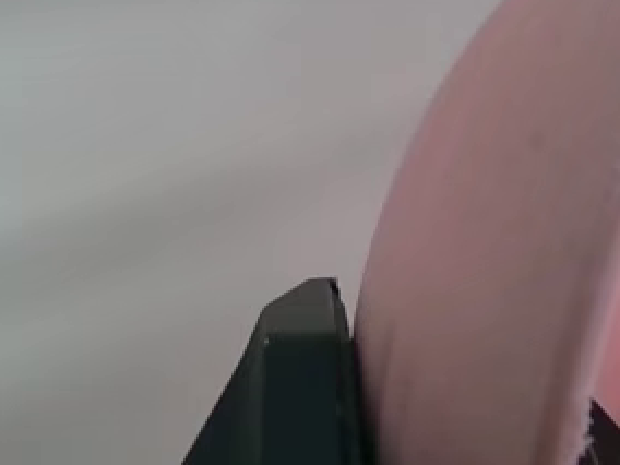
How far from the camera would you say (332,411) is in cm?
6.8

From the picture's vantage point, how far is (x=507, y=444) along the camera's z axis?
0.057m

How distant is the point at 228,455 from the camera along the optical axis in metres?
0.066

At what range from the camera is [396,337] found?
0.231 ft

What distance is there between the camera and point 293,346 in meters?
0.073

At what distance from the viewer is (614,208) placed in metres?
0.053

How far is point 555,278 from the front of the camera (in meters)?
0.055
